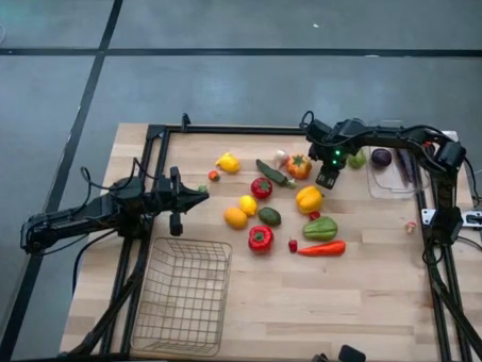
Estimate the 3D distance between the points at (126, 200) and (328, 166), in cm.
57.3
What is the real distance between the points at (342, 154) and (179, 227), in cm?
47.5
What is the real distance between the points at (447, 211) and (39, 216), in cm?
104.3
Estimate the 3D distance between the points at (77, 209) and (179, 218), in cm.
26.7
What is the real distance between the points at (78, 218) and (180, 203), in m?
0.254
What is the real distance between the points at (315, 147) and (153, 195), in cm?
48.1
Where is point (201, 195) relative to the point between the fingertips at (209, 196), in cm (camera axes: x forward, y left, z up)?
-0.9, 1.8, 0.3
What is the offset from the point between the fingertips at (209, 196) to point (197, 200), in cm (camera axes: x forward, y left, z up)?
-2.0, 2.7, -1.1
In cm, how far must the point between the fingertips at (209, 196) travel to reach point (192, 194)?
4.5
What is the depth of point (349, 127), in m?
0.871
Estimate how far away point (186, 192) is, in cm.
90.1
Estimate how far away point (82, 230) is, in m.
0.914
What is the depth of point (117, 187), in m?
0.800
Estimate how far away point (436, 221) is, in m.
0.918
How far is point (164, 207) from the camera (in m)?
0.870
